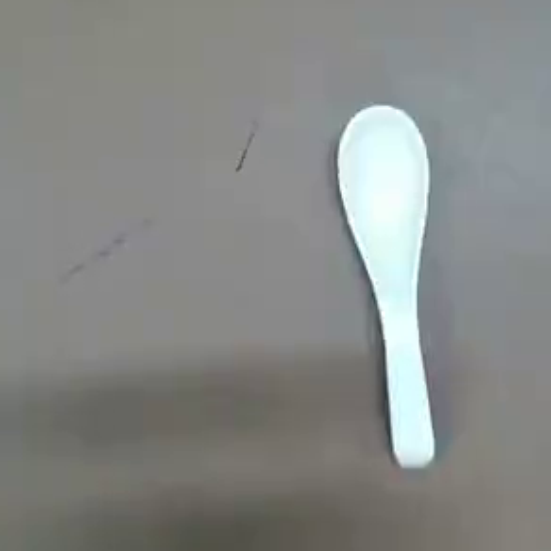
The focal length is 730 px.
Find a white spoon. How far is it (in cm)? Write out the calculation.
Location: (382, 148)
Edge pixels: (381, 106), (389, 415)
Size in the image = sqrt((389 - 381)**2 + (415 - 106)**2) = 309 px
Actual size ~ 12.8 cm
Depth = focal length * actual size / size in the image = 730 * 12.8 / 309 = 30.2 cm
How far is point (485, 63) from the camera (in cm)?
30.2
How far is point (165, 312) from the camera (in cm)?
31.0
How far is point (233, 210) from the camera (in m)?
0.307
